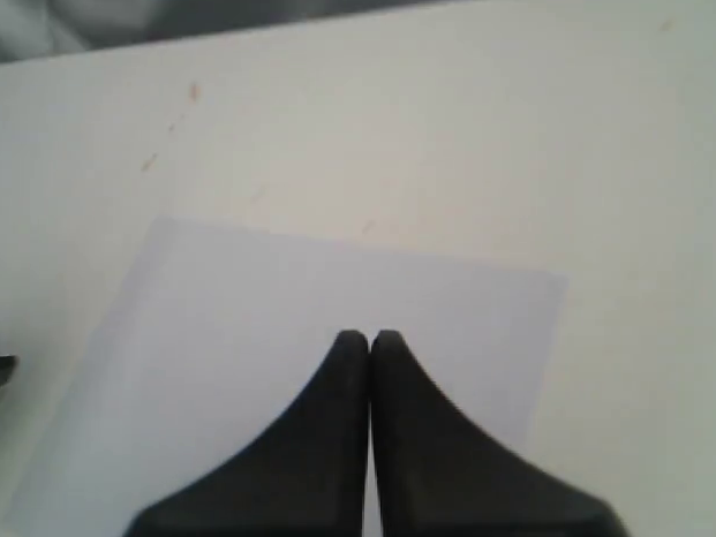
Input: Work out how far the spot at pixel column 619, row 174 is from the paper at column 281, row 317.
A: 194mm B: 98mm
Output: A
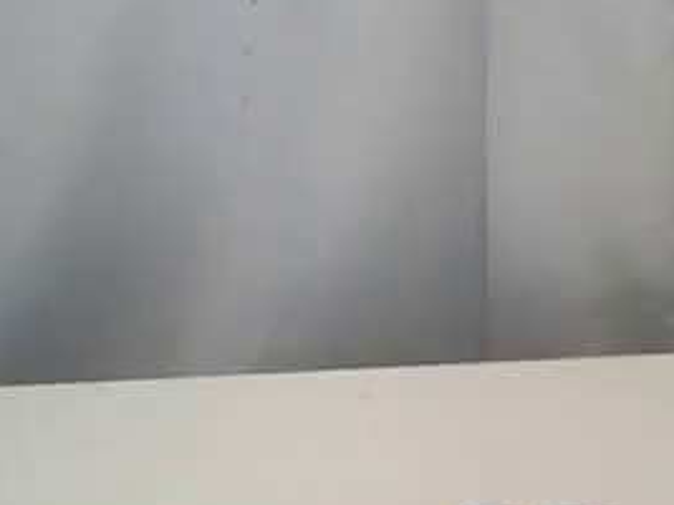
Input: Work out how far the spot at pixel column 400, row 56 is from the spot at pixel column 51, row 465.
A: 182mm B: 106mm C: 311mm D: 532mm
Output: C
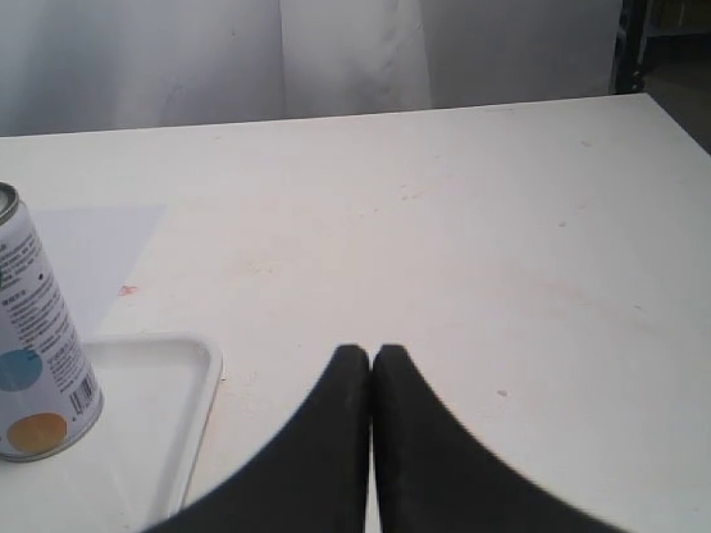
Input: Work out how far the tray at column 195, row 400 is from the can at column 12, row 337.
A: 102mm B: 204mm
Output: A
